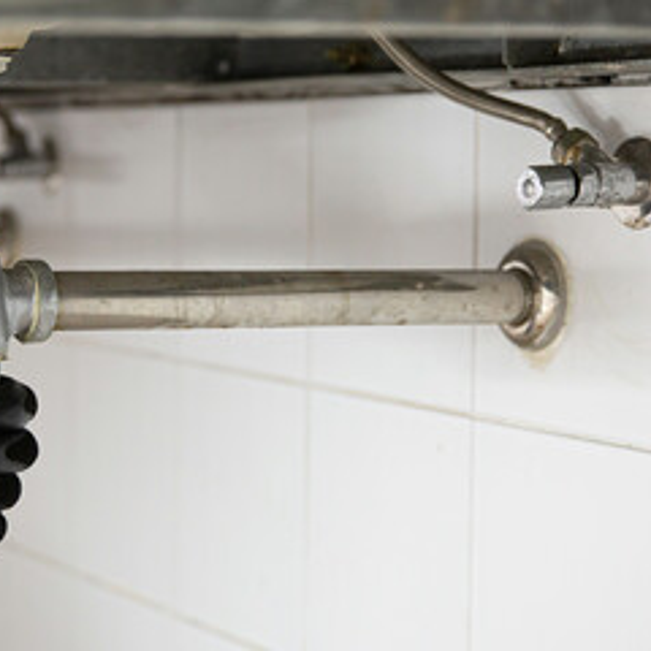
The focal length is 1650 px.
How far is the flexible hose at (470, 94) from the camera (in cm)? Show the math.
Edge pixels: (371, 36), (567, 132)
Physical size ≈ 11.1 cm
Size in pixels = √((567 - 371)² + (132 - 36)²) = 218 px
Distance = focal length · physical size / size in pixels = 1650 · 11.1 / 218 = 84.0 cm
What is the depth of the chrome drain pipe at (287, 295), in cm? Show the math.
Edge pixels: (4, 295), (566, 295)
Physical size ≈ 26.6 cm
Size in pixels = 566 - 4 = 562 px
Distance = focal length · physical size / size in pixels = 1650 · 26.6 / 562 = 78.1 cm
